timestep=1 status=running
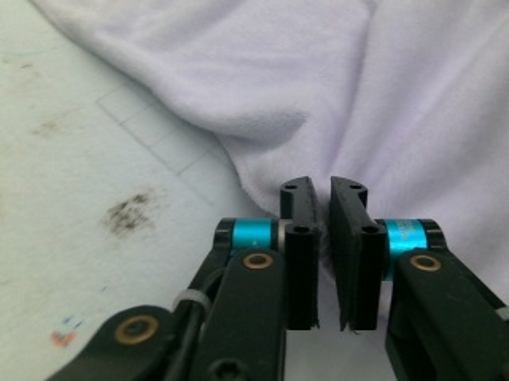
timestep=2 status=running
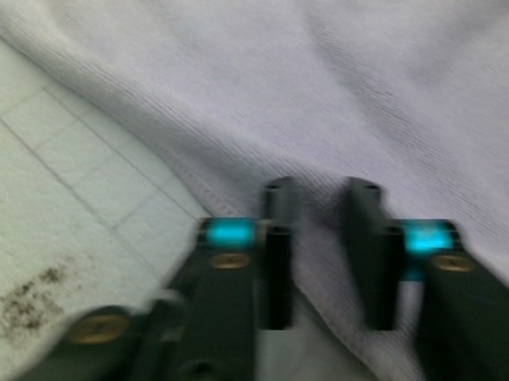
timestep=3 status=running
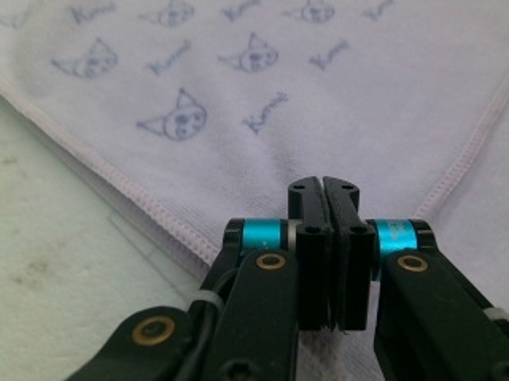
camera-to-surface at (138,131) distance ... 15.7 cm
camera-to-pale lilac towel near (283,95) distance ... 16.4 cm
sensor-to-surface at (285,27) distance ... 18.9 cm
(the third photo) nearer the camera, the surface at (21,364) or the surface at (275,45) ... the surface at (21,364)
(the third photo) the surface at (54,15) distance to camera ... 19.5 cm
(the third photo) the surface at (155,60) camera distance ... 17.9 cm
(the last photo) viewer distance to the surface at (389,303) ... 6.8 cm
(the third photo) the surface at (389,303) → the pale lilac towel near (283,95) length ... 11.9 cm
